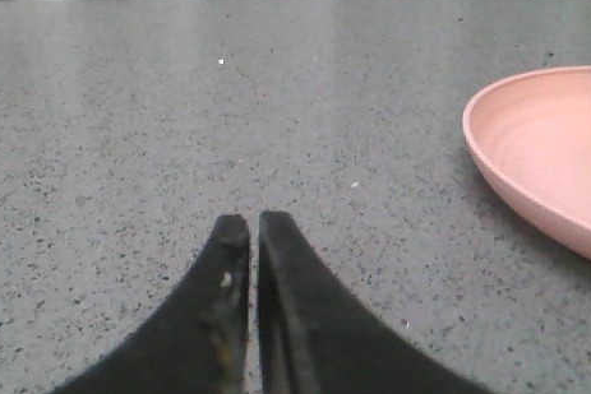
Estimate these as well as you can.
Query: How far does the hand need to go straight ahead to be even with the pink plate at (548, 142)? Reply in plain English.
Result: To be level with the pink plate at (548, 142), the gripper must still advance 21.6 centimetres.
Query: Tell me the sideways offset of the pink plate at (548, 142) relative to the end effector. Reply in plain English.
Result: Seen from the wrist camera, the pink plate at (548, 142) is offset from the fingertips by 16.5 centimetres right.
